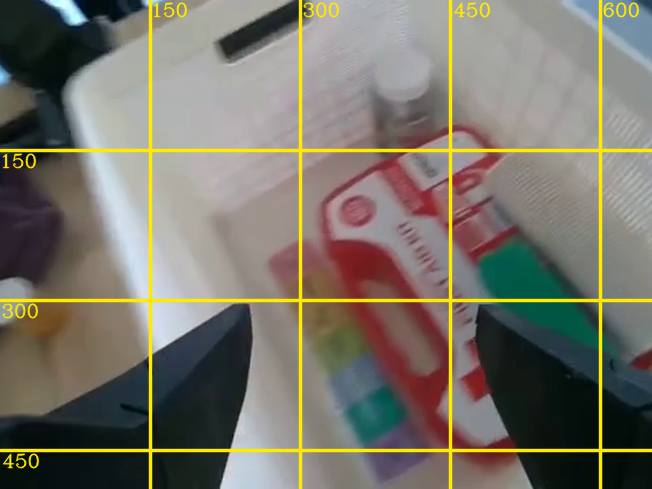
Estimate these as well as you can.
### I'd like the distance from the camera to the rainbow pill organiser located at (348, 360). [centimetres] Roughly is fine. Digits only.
39

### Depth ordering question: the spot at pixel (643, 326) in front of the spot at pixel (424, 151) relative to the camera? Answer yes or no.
Yes.

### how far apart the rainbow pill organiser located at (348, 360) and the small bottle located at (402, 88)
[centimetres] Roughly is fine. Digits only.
25

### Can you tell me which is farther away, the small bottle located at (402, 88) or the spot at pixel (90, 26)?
spot at pixel (90, 26)

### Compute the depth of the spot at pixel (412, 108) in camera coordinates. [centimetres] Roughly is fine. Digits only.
41

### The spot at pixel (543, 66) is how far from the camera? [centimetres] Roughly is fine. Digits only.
31

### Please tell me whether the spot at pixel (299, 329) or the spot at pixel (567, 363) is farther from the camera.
spot at pixel (299, 329)

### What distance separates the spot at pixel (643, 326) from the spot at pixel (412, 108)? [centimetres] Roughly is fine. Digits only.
25

